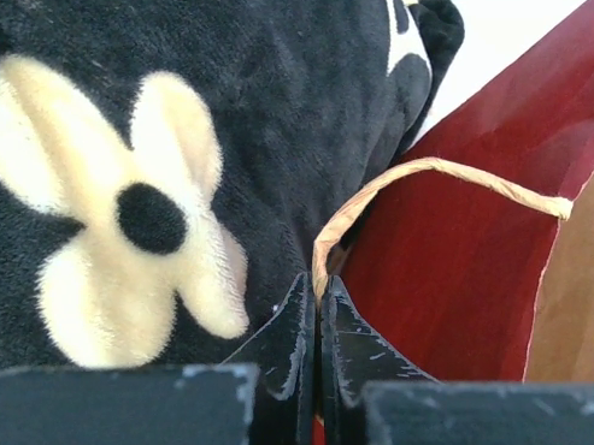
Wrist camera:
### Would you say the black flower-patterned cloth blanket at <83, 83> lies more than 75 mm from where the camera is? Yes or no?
Yes

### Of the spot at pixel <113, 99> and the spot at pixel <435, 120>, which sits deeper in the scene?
The spot at pixel <435, 120>

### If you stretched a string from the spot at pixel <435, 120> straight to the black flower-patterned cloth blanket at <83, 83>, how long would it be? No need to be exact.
336 mm

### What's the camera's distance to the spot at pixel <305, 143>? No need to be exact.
210 mm

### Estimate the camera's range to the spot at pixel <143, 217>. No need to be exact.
149 mm

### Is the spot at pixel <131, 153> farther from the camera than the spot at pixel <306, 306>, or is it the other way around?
The spot at pixel <131, 153>

